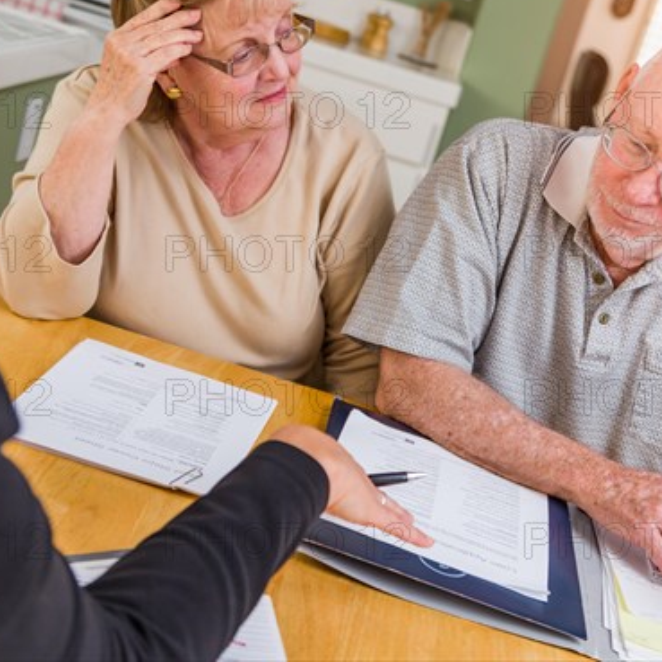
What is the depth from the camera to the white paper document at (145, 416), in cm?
125.5
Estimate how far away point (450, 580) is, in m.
1.095
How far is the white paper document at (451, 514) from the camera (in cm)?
124.6
